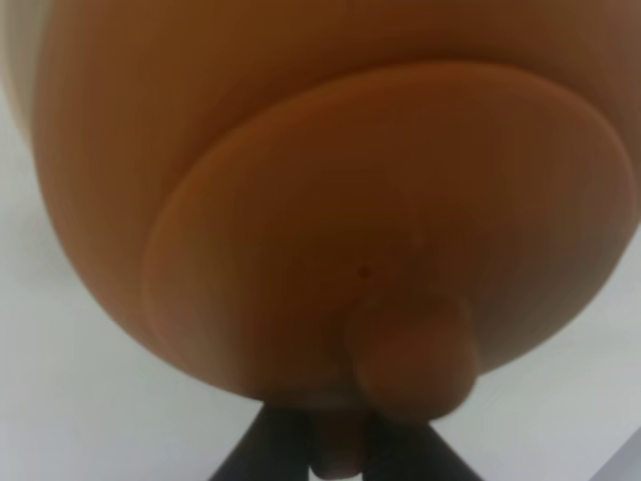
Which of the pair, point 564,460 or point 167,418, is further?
point 564,460

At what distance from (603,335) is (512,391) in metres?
0.03

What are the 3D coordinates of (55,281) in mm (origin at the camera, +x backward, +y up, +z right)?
(-126, -8, -54)

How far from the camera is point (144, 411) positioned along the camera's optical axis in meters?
0.16

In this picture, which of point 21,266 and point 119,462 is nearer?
point 21,266

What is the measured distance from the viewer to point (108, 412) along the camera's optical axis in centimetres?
15.5

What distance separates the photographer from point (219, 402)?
164 mm

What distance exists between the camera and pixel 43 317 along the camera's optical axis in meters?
0.13

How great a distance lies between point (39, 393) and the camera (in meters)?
0.14

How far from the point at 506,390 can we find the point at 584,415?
0.05 metres

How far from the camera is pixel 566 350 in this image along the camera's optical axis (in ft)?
0.63

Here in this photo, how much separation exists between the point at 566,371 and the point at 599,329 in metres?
0.02

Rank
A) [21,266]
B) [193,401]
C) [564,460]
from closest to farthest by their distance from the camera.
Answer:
1. [21,266]
2. [193,401]
3. [564,460]

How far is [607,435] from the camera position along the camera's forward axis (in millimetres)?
238

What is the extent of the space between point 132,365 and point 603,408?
170mm

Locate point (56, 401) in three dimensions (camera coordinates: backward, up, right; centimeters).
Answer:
(-14.8, -3.9, -6.3)

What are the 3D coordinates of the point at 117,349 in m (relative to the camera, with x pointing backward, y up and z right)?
(-0.142, -0.025, -0.047)

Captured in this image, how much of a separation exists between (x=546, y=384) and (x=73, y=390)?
0.14 m

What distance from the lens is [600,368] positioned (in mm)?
205

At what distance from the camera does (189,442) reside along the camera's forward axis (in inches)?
6.77

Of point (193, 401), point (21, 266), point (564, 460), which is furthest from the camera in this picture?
point (564, 460)
